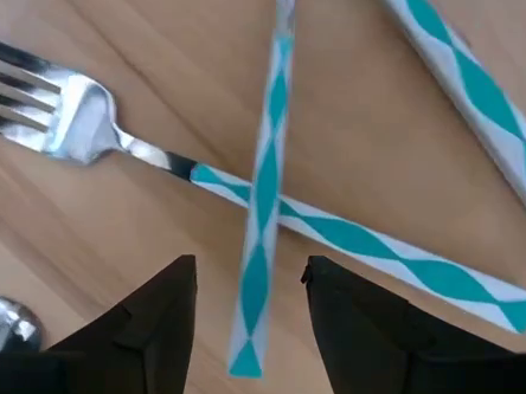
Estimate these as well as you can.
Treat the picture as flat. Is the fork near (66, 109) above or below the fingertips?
Above

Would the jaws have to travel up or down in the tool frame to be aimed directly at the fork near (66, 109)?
Up

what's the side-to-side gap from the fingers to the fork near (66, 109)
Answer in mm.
57 mm left

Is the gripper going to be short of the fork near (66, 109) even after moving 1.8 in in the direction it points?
No

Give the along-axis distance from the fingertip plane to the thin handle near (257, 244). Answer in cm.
About 0.7 cm

